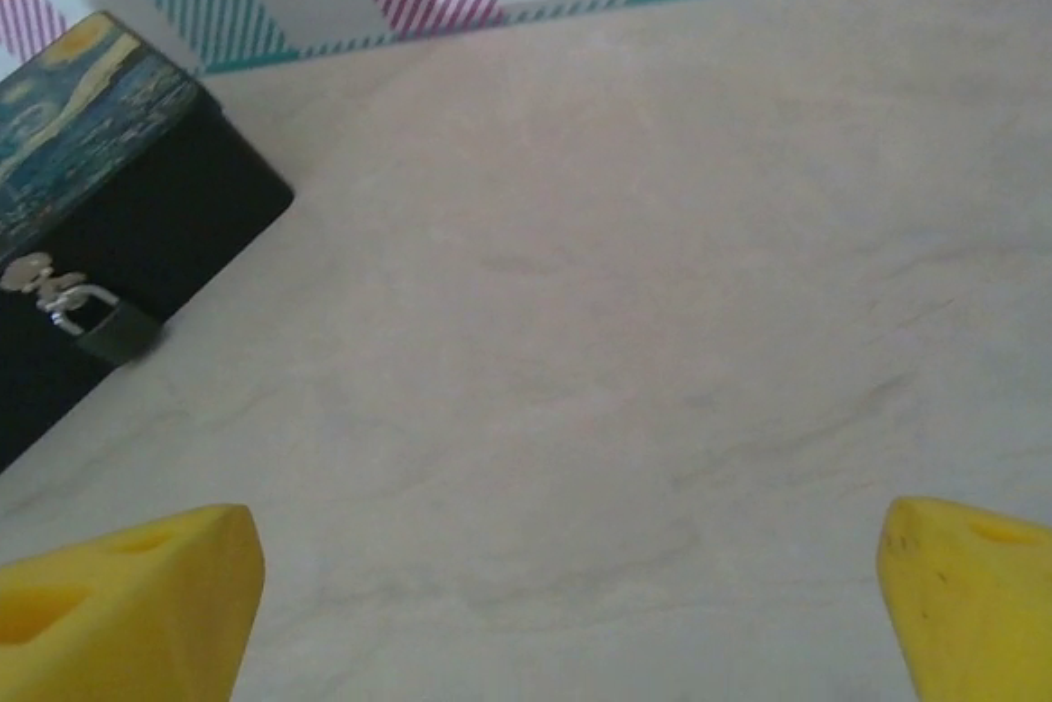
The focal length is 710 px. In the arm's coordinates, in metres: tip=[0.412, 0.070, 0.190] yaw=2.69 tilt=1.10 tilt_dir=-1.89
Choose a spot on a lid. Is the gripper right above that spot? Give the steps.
Lid: at (98, 96)
Spot straight below the gripper: (712, 683)
Gap right in the picture ≈ -0.288 m
Gap up in the picture ≈ 0.283 m
Picture right, in the arm's axes = (cos(yaw), sin(yaw)) = (cos(2.69), sin(2.69)) = (-0.900, 0.436)
Picture up, in the arm's axes = (-sin(yaw), cos(yaw)) = (-0.436, -0.900)
Move = gap right × picture right + gap up × picture up = -0.288 × (-0.900, 0.436) + 0.283 × (-0.436, -0.900) = (0.136, -0.380) m
New position = tip + move = (0.412, 0.070) + (0.136, -0.380) = (0.548, -0.310) m
Distance to move = √(0.136² + (-0.380)²) = 0.404 m
Lined up (within 0.02 m)? 0.404 ≥ 0.02, so no
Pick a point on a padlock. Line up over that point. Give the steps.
Padlock: at (125, 332)
Spot straight below the gripper: (712, 683)
Gap right in the picture ≈ -0.284 m
Gap up in the picture ≈ 0.169 m
Picture right, in the arm's axes = (cos(yaw), sin(yaw)) = (cos(2.69), sin(2.69)) = (-0.900, 0.436)
Picture up, in the arm's axes = (-sin(yaw), cos(yaw)) = (-0.436, -0.900)
Move = gap right × picture right + gap up × picture up = -0.284 × (-0.900, 0.436) + 0.169 × (-0.436, -0.900) = (0.182, -0.276) m
New position = tip + move = (0.412, 0.070) + (0.182, -0.276) = (0.594, -0.206) m
Distance to move = √(0.182² + (-0.276)²) = 0.331 m
Lined up before the move (within 0.02 m)? 0.331 ≥ 0.02, so no
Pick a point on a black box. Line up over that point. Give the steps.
Black box: at (121, 174)
Spot straight below the gripper: (712, 683)
Gap right in the picture ≈ -0.251 m
Gap up in the picture ≈ 0.219 m
Picture right, in the arm's axes = (cos(yaw), sin(yaw)) = (cos(2.69), sin(2.69)) = (-0.900, 0.436)
Picture up, in the arm's axes = (-sin(yaw), cos(yaw)) = (-0.436, -0.900)
Move = gap right × picture right + gap up × picture up = -0.251 × (-0.900, 0.436) + 0.219 × (-0.436, -0.900) = (0.130, -0.307) m
New position = tip + move = (0.412, 0.070) + (0.130, -0.307) = (0.542, -0.237) m
Distance to move = √(0.130² + (-0.307)²) = 0.333 m
Lined up before the move (within 0.02 m)? 0.333 ≥ 0.02, so no
